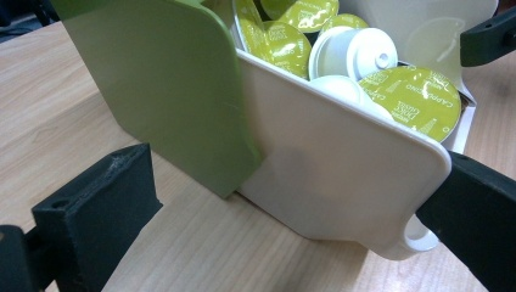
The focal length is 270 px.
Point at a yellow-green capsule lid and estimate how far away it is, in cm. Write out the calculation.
Location: (413, 90)
Endpoints: (372, 74), (458, 117)
Span in pixels = √((458 − 372)² + (117 − 74)²) = 96 px
Real span ≈ 4.7 cm
Depth = focal length × real span / span in pixels = 270 × 4.7 / 96 = 13.2 cm
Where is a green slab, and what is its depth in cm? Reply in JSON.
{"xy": [155, 45], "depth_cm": 11.3}
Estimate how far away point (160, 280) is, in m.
0.15
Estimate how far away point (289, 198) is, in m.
0.14
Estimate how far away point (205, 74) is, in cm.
10.4
